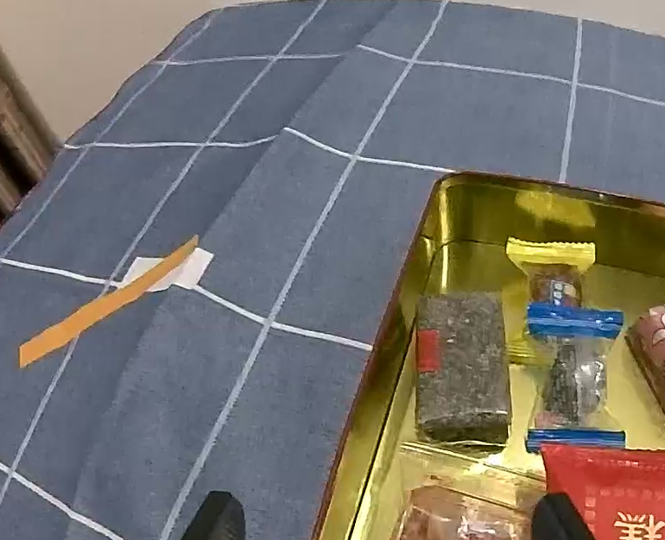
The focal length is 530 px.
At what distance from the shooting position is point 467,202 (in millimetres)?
241

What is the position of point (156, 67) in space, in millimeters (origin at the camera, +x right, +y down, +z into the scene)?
(-176, -206, 485)

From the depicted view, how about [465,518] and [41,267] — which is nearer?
[465,518]

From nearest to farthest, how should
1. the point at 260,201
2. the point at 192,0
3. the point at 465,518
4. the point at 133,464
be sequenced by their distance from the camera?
the point at 465,518 → the point at 133,464 → the point at 260,201 → the point at 192,0

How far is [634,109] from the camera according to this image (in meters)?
0.322

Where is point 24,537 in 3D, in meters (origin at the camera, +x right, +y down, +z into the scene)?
(-0.162, 0.126, 0.213)

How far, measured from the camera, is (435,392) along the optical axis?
19.1cm

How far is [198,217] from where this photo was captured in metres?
0.326

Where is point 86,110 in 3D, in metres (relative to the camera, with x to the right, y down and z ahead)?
(-0.417, -0.283, 0.812)

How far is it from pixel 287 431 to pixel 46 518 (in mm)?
136

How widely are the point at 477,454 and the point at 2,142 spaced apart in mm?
984

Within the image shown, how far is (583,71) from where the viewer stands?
0.359 meters

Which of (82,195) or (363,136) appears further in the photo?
(82,195)

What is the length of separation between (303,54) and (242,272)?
24.6 centimetres

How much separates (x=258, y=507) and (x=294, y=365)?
0.225 ft

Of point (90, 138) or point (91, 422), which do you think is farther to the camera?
point (90, 138)

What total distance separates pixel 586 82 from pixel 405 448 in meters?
0.310

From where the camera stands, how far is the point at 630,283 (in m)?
0.234

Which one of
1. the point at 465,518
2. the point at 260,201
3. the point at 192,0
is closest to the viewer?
the point at 465,518

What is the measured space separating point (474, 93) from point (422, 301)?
0.206 metres

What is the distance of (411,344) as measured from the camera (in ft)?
0.717

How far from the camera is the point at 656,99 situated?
327 mm

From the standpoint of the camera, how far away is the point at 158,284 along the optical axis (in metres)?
0.295
